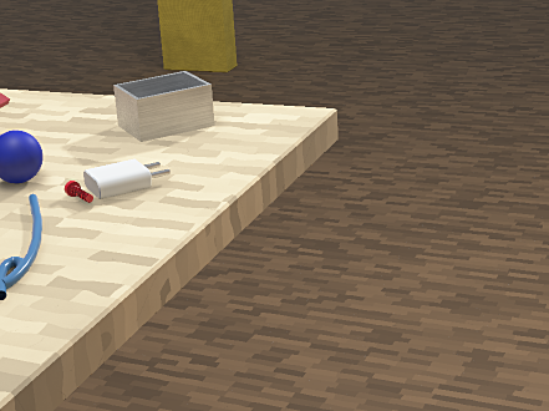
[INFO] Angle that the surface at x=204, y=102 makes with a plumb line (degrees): 0 degrees
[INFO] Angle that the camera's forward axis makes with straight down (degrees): 68 degrees
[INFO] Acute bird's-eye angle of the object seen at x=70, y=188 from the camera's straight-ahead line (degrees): 34 degrees
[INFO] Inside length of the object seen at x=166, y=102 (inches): 2.4 in
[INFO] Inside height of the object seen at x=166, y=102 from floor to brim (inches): 1.3 in
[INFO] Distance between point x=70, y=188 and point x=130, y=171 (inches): 1.8 in
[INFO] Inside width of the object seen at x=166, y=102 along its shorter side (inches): 1.9 in
